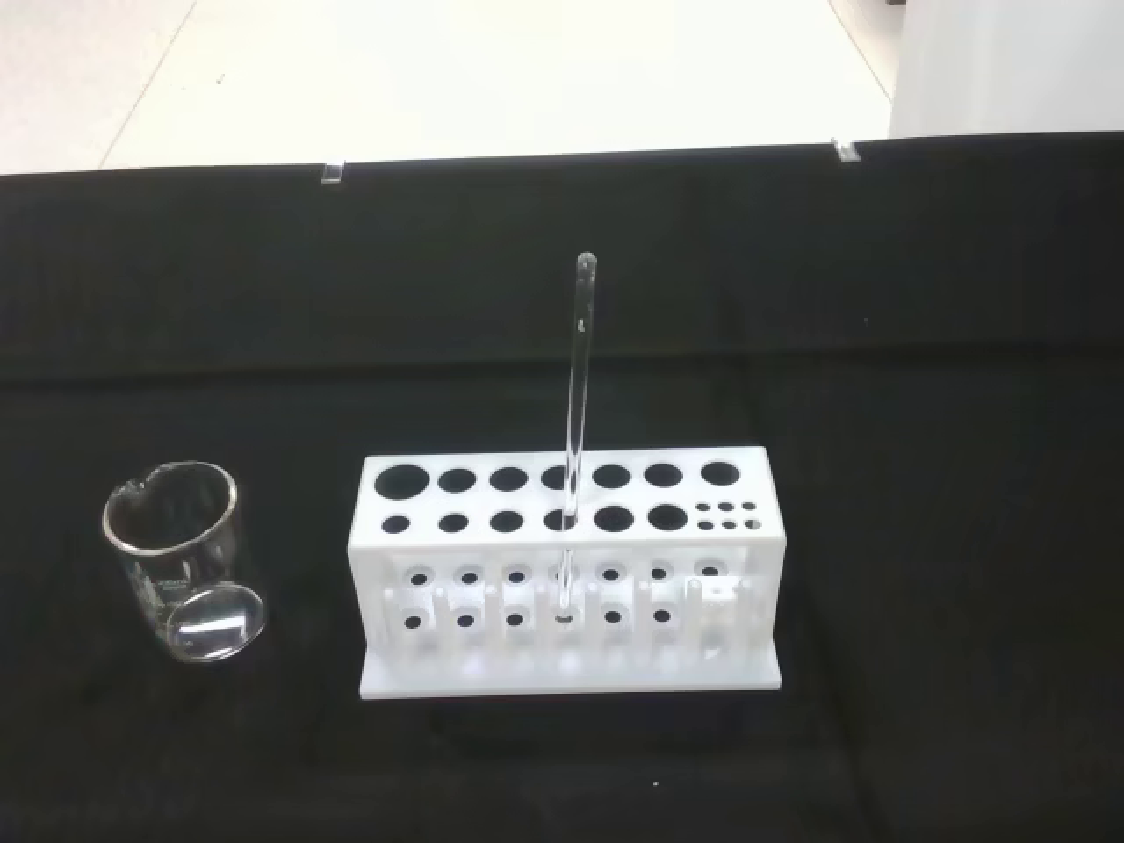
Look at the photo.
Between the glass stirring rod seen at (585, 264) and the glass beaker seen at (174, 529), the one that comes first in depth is the glass stirring rod.
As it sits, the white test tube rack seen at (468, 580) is 3.6 in tall.
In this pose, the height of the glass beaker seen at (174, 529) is 3.8 in.
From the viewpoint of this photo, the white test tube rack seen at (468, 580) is 22.7 in away.
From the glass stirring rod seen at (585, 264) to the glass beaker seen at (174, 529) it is 11.7 in.
